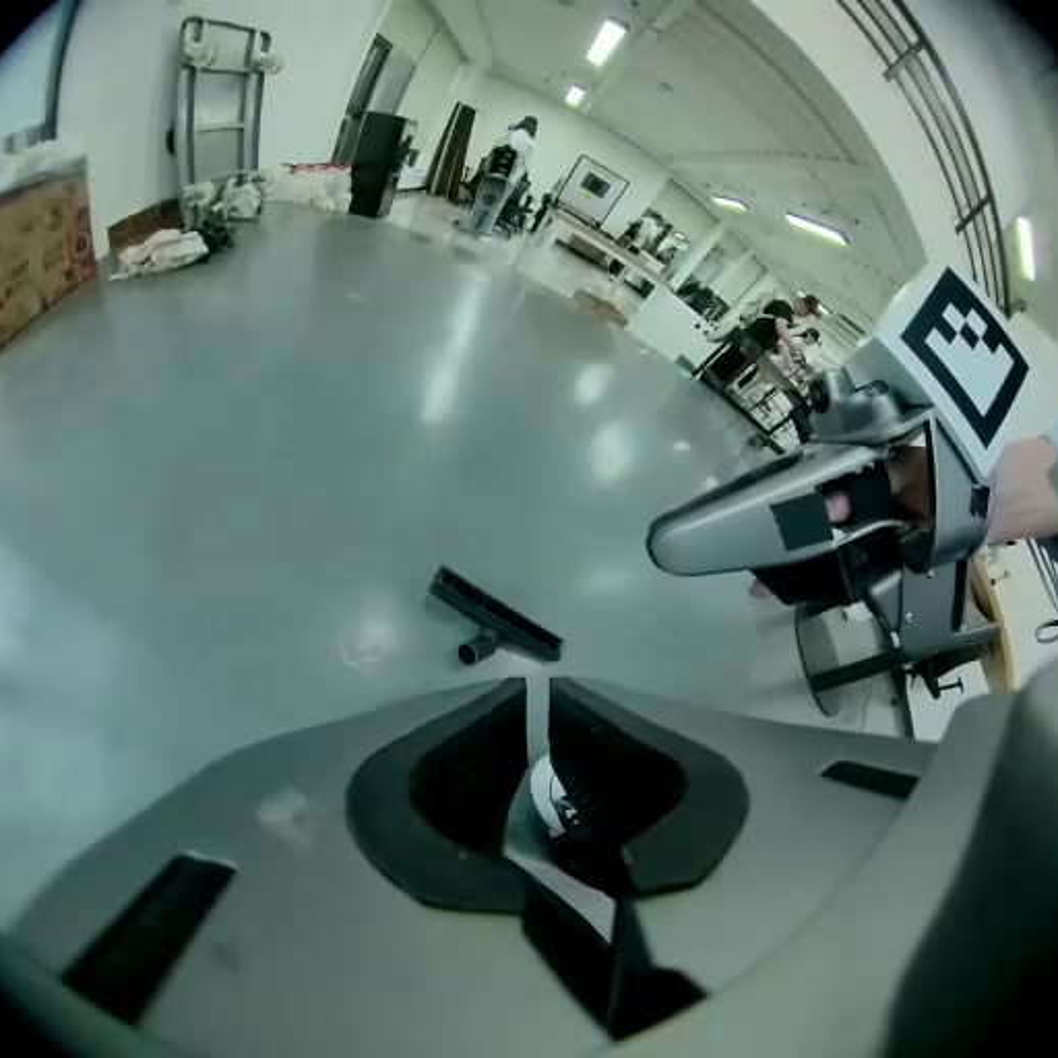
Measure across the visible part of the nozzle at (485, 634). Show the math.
Actual size ≈ 11.5 cm
Edges: (467, 664), (505, 603)
Size in the image = √((505 - 467)² + (664 - 603)²) = 72 px
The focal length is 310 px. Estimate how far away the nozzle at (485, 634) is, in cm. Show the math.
Distance from the camera = focal length × actual size / size in the image = 310 × 11.5 / 72 = 49.5 cm
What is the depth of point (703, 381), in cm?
259.4
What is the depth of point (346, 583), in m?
0.44
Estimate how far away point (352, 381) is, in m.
0.64
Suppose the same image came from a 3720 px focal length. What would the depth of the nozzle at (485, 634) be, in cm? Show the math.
Distance from the camera = focal length × actual size / size in the image = 3720 × 11.5 / 72 = 594.2 cm
